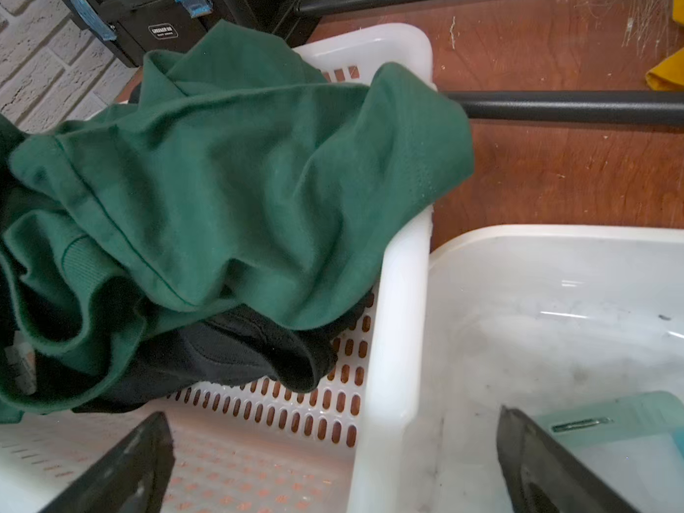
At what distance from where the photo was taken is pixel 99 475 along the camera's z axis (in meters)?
0.063

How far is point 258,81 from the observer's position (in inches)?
7.58

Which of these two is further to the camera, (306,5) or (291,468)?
(306,5)

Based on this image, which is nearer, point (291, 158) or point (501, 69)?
point (291, 158)

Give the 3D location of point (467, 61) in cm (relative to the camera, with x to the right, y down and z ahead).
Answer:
(11.8, -17.0, 30.4)

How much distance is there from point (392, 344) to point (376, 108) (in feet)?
0.304

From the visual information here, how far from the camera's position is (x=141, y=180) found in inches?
5.71

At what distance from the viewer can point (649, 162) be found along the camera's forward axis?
8.21 inches

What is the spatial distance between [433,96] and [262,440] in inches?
8.09

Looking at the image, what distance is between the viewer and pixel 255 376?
8.19 inches

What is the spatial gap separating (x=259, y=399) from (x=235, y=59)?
203 millimetres

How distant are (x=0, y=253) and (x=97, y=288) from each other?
4.5 cm

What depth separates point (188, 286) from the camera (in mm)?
142

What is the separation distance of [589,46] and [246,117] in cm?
28.5

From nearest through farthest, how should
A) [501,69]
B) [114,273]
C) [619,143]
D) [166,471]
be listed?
[166,471]
[114,273]
[619,143]
[501,69]

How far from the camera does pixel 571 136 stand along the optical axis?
0.236 meters

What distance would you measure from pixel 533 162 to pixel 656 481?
17.7 cm

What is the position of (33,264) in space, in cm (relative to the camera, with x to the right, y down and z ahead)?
(-12.7, 0.3, 13.5)

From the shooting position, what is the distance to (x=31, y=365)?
163 millimetres

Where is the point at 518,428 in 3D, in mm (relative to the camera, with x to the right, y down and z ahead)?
(49, 44, 94)

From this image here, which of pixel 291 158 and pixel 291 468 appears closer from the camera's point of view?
pixel 291 158

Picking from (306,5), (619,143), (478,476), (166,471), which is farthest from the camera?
(306,5)

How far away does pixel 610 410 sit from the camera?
5.77 inches
